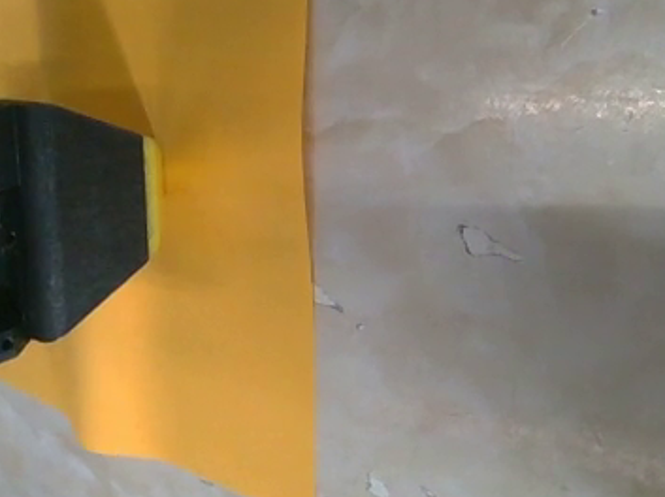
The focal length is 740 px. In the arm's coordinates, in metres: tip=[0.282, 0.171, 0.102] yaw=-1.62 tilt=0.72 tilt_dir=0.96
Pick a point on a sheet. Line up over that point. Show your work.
Sheet: pixel (225, 36)
Spot straight below the gripper: (572, 282)
Offset right in the picture: about -0.103 m
Offset up in the picture: about 0.059 m
Picture right, in the arm's axes = (cos(yaw), sin(yaw)) = (cos(-1.62), sin(-1.62)) = (-0.049, -0.999)
Picture up, in the arm's axes = (-sin(yaw), cos(yaw)) = (0.999, -0.049)
Move = offset right * picture right + offset up * picture up = -0.103 * (-0.049, -0.999) + 0.059 * (0.999, -0.049) = (0.064, 0.100) m
Target = tip + move = (0.282, 0.171) + (0.064, 0.100) = (0.346, 0.271) m
Distance to move = sqrt(0.064^2 + 0.100^2) = 0.119 m
Lined up before moving (within 0.02 m)? 0.119 >= 0.02, so no
